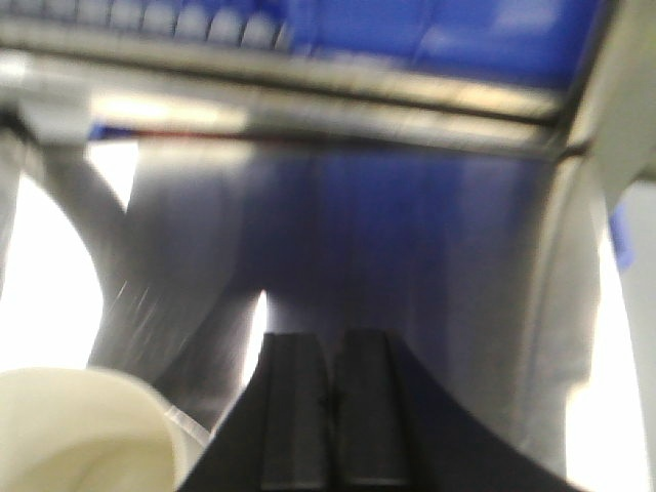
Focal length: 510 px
- How far from the camera would you say the surface at (x=54, y=147) is? Use a full sentence.
- From the lens, the surface at (x=54, y=147) is about 0.487 m away.
- distance from camera to the surface at (x=390, y=276)? Use a full sentence.
- The surface at (x=390, y=276) appears at a camera distance of 0.381 m.
- Compute the depth of the surface at (x=601, y=466) in camera coordinates. Use a full sentence.
- The depth of the surface at (x=601, y=466) is 0.304 m.
- Depth of the surface at (x=560, y=452) from the viewer? Use a full sentence.
- The surface at (x=560, y=452) appears at a camera distance of 0.308 m.
